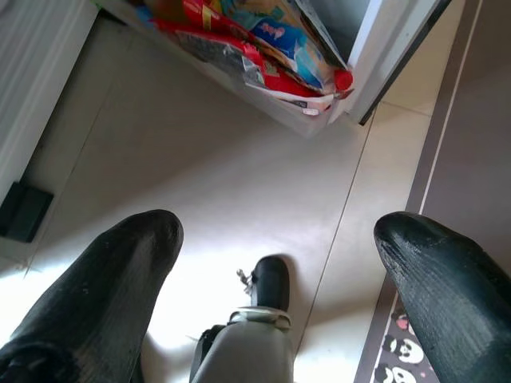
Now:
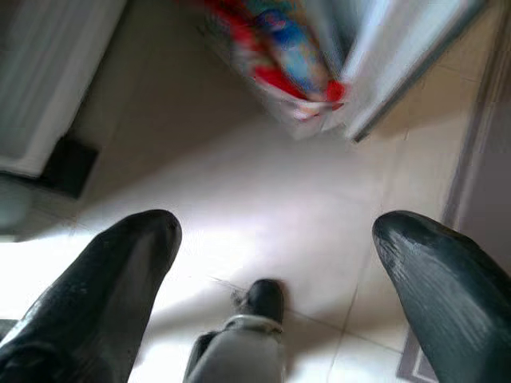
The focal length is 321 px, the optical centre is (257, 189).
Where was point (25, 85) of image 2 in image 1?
out of view
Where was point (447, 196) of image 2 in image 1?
hidden
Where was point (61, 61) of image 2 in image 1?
[10, 109]
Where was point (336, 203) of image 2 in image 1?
[284, 253]
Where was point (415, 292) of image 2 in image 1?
on the gripper
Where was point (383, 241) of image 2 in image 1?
on the gripper
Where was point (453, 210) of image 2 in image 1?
hidden
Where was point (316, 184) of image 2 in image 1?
[264, 233]
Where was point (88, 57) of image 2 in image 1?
[41, 103]
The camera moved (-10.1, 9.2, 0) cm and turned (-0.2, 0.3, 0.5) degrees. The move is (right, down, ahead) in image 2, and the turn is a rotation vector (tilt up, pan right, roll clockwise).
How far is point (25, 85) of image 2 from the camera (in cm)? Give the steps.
In image 1: out of view, so can't triangulate
Depth: about 58.6 cm
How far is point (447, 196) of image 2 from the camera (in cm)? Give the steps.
In image 1: hidden, so can't triangulate
Depth: about 59.2 cm
